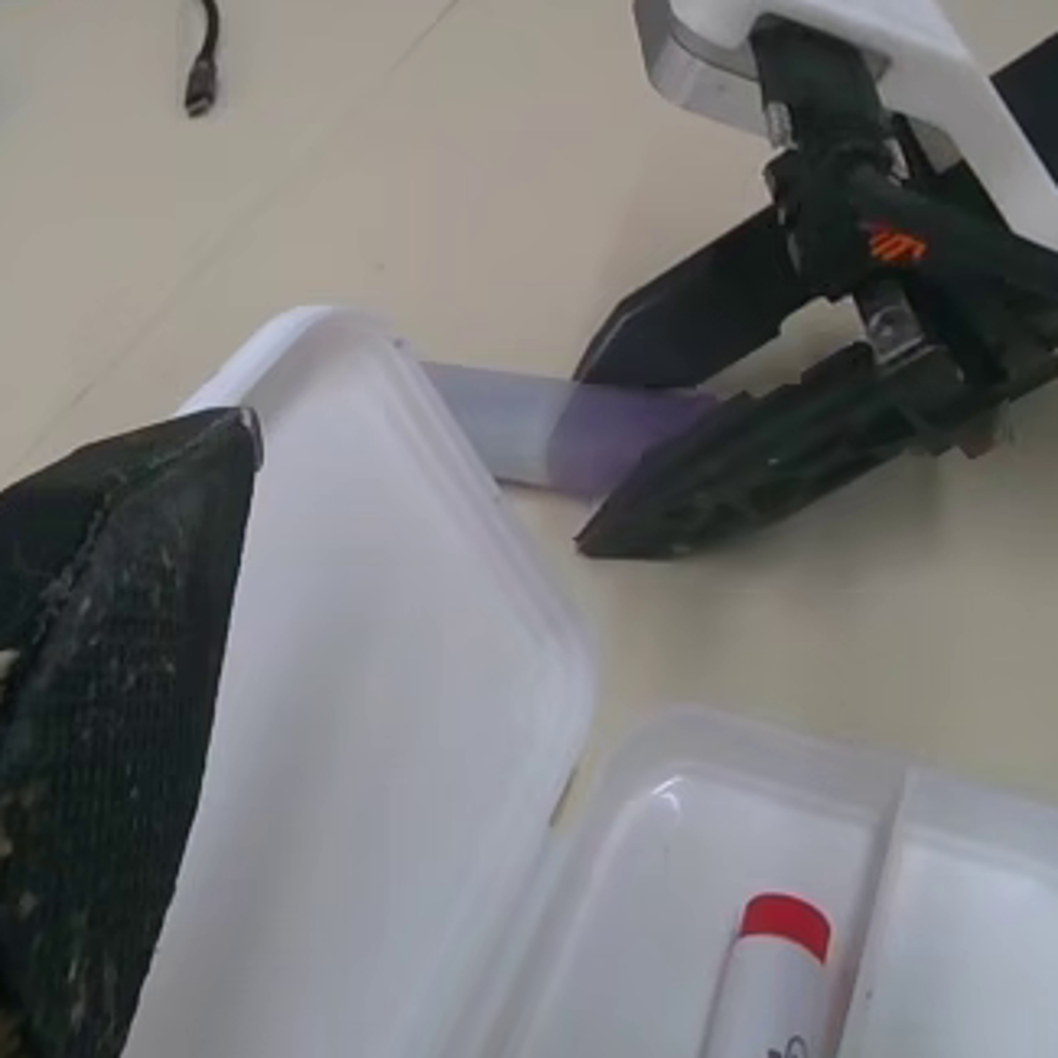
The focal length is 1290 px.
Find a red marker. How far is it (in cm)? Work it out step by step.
Position in the image: (769, 1001)
Edge pixels: (717, 999), (825, 1019)
Size in the image = √((825 − 717)² + (1019 − 999)²) = 110 px
Real size ≈ 1.6 cm
Distance = focal length × real size ÷ size in the image = 1290 × 1.6 ÷ 110 = 18.8 cm
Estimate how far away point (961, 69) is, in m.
0.205
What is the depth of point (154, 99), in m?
0.451
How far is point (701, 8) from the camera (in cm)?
19.9
